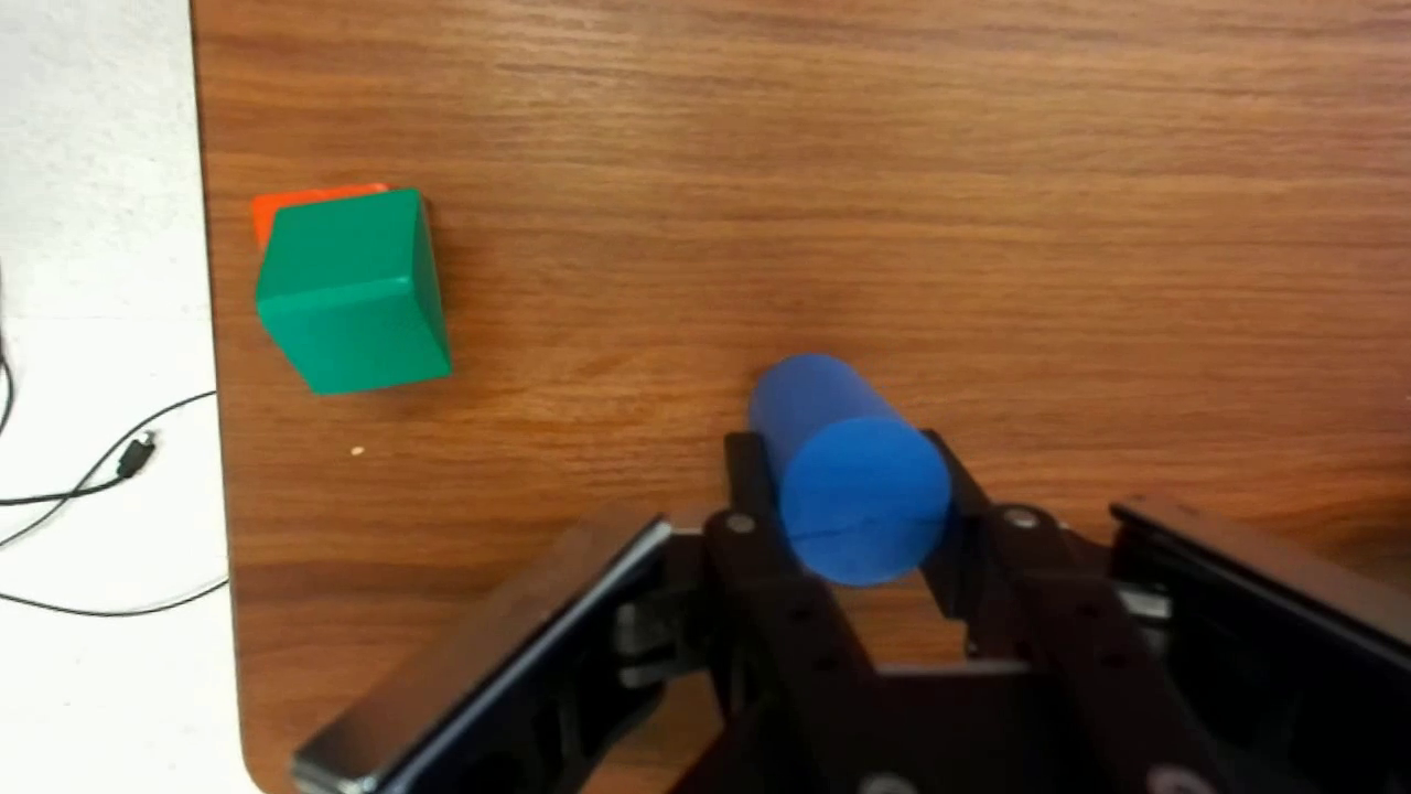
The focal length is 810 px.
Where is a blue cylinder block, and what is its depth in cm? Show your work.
Pixel: (865, 503)
Endpoints: (776, 489), (928, 441)
Apparent size = √((928 - 776)² + (489 - 441)²) = 159 px
Physical size ≈ 2.8 cm
Distance = focal length × physical size / apparent size = 810 × 2.8 / 159 = 14.3 cm
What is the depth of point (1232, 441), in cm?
21.1
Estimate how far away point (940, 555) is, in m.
0.144
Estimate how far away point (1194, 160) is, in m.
0.203
